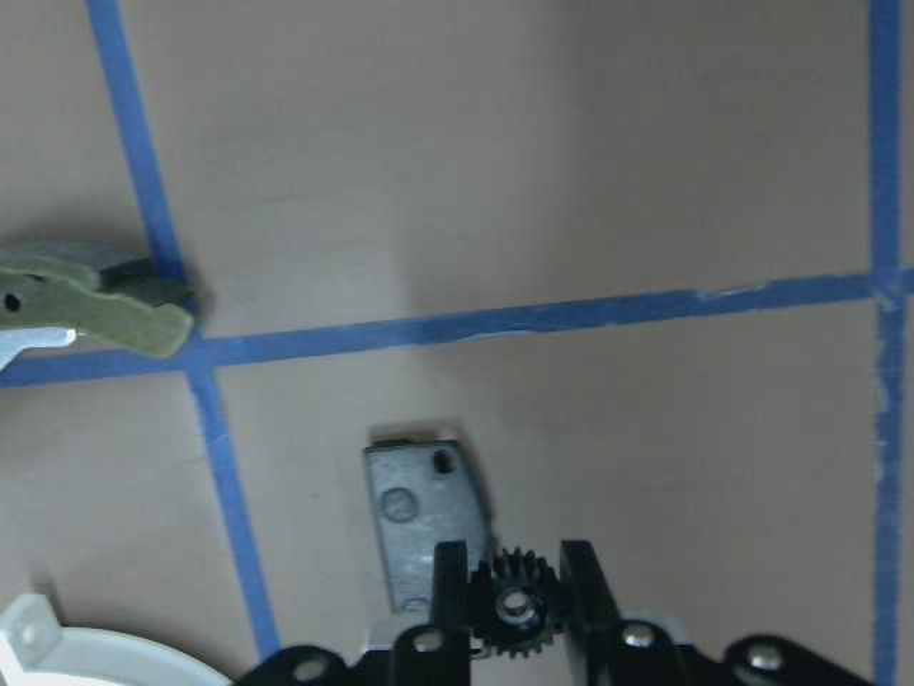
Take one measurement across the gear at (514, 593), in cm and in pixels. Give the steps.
Physical span ~ 2.2 cm
Edge pixels: (512, 552), (518, 652)
Apparent span = sqrt((518 - 512)**2 + (652 - 552)**2) = 100 px
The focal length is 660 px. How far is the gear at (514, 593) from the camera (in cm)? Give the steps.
Distance from the camera = focal length * physical span / apparent span = 660 * 2.2 / 100 = 14.5 cm
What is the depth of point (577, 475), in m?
0.242
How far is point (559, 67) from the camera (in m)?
0.207
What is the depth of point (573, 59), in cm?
20.7
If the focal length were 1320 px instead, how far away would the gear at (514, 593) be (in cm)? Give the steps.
Distance from the camera = focal length * physical span / apparent span = 1320 * 2.2 / 100 = 29.0 cm
